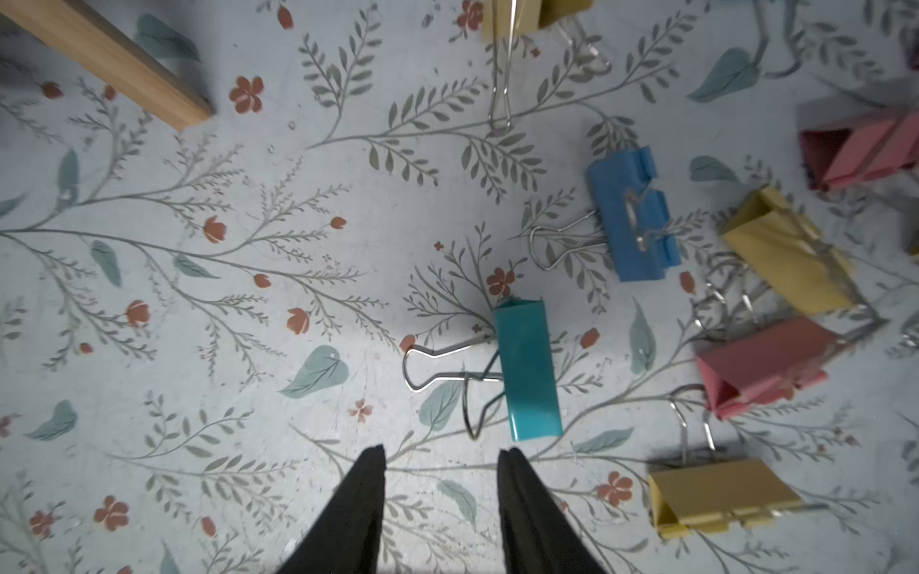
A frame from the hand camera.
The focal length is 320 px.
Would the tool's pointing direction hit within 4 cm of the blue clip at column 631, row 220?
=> no
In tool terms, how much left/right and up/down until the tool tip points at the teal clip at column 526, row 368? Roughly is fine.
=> right by 3 cm; up by 0 cm
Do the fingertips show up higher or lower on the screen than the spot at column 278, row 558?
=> higher
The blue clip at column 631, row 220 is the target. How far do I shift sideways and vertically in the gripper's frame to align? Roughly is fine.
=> right by 8 cm; up by 5 cm
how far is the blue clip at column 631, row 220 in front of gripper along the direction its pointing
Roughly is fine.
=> 7 cm
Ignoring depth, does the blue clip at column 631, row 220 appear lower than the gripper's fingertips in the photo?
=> no
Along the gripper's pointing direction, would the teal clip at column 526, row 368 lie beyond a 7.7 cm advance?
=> no
